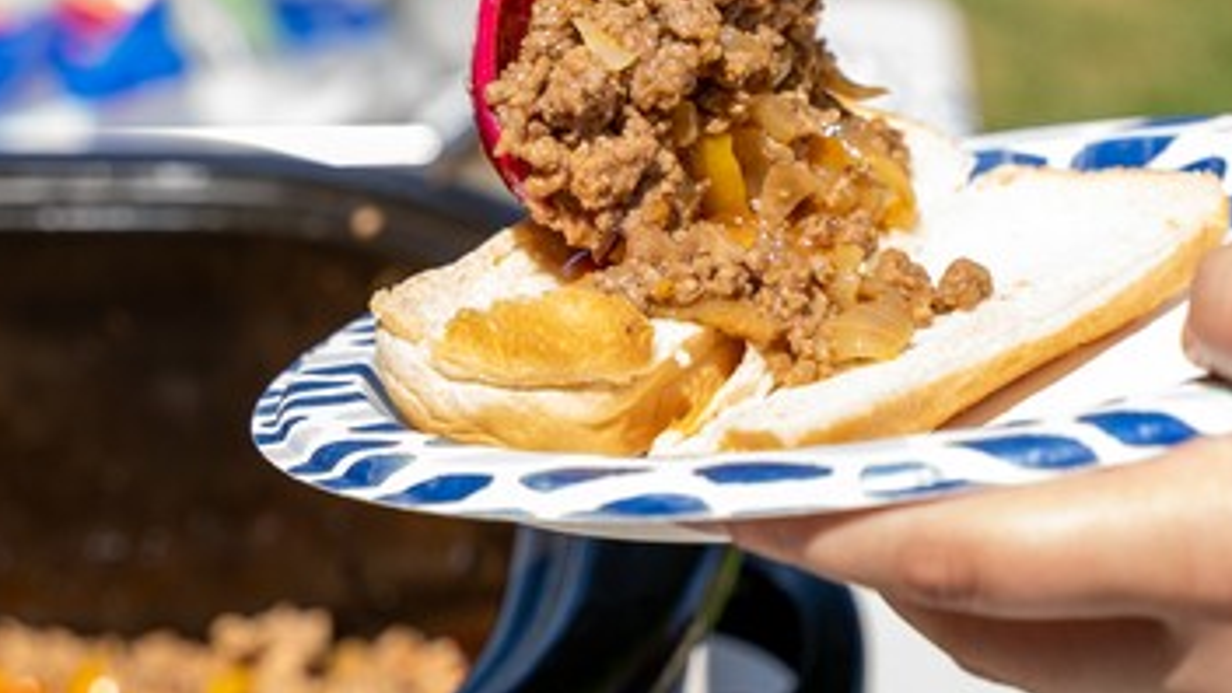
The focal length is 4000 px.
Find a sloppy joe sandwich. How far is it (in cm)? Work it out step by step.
Location: (754, 222)
Endpoints: (383, 292), (1216, 236)
Span in pixels = √((1216 - 383)² + (292 - 236)²) = 835 px
Real span ≈ 17.1 cm
Depth = focal length · real span / span in pixels = 4000 · 17.1 / 835 = 81.9 cm
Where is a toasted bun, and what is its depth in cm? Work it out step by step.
Location: (726, 386)
Endpoints: (390, 393), (1223, 232)
Span in pixels = √((1223 - 390)² + (393 - 232)²) = 848 px
Real span ≈ 16.9 cm
Depth = focal length · real span / span in pixels = 4000 · 16.9 / 848 = 79.7 cm
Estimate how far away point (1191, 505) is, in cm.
72.9
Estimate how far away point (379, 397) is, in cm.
81.0
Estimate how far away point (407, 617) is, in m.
1.009
